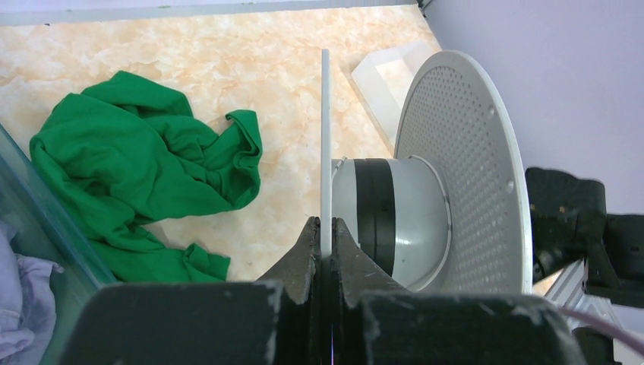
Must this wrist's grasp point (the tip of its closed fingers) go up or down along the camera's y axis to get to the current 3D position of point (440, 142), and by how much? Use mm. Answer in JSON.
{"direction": "up", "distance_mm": 39}

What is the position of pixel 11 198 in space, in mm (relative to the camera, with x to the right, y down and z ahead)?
(-296, 15, 303)

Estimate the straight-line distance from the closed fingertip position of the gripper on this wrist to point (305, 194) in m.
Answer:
0.33

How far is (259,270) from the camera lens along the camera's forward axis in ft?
1.36

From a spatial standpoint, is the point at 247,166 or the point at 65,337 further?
the point at 247,166

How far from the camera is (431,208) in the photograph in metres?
0.16

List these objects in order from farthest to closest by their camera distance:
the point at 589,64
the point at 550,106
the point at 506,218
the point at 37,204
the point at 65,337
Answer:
the point at 550,106 → the point at 589,64 → the point at 65,337 → the point at 37,204 → the point at 506,218

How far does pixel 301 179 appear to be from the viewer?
48.5 centimetres

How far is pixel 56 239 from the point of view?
0.28 meters

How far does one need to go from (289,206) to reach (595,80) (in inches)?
25.68

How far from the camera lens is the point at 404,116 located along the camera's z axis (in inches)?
8.45

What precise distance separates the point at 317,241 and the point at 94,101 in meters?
0.33

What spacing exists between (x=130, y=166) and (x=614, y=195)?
2.872 ft

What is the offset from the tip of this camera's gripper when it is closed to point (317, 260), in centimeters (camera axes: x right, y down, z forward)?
(-0.3, 0.3, -5.5)

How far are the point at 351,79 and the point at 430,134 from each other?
1.500 ft

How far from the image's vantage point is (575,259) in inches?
12.91

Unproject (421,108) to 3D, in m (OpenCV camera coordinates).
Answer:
(0.053, -0.042, 0.185)

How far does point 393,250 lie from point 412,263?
1.2cm

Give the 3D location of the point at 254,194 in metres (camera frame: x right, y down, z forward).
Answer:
(-0.091, 0.015, 0.408)

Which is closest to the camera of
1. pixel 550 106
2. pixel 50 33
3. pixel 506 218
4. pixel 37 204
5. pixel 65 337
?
pixel 506 218

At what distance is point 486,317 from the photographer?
0.104 feet

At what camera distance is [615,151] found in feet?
2.14

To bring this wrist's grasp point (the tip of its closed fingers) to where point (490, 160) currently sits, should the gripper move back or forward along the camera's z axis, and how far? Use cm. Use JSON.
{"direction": "back", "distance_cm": 3.1}

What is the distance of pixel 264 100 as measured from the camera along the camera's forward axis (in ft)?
1.63

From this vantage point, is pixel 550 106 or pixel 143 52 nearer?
pixel 143 52

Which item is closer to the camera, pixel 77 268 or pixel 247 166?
pixel 77 268

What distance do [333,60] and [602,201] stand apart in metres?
0.46
